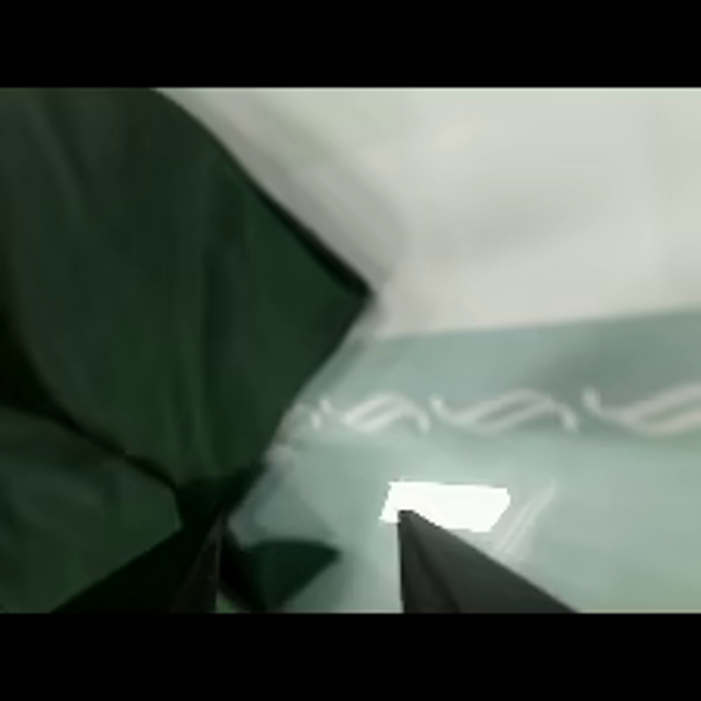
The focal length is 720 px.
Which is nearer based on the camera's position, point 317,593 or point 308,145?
point 308,145

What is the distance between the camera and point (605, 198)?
136 millimetres

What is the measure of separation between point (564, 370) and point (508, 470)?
0.034m

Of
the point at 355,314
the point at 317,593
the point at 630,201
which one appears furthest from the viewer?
the point at 317,593

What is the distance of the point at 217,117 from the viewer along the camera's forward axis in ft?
0.592

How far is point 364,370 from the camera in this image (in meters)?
0.193

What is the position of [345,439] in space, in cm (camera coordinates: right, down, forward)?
(1.2, 1.5, 21.1)

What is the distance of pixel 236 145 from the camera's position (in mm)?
182

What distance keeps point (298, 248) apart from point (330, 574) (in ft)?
0.394

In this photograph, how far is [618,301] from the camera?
5.65 inches

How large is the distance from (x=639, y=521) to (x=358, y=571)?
0.099 metres

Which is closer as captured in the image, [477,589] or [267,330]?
[477,589]

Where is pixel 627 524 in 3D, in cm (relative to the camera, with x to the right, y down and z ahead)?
(7.6, 3.2, 16.8)

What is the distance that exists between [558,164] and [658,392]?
0.051 metres

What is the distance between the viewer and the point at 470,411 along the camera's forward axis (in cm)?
17.9

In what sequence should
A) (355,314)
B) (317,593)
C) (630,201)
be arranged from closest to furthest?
(630,201)
(355,314)
(317,593)

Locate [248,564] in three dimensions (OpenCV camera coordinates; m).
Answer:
(-0.022, 0.068, 0.278)

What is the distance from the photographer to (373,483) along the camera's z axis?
0.213 metres

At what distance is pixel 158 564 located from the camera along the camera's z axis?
0.152 metres

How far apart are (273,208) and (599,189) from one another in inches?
3.16

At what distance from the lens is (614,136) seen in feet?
0.426

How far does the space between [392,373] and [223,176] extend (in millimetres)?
68
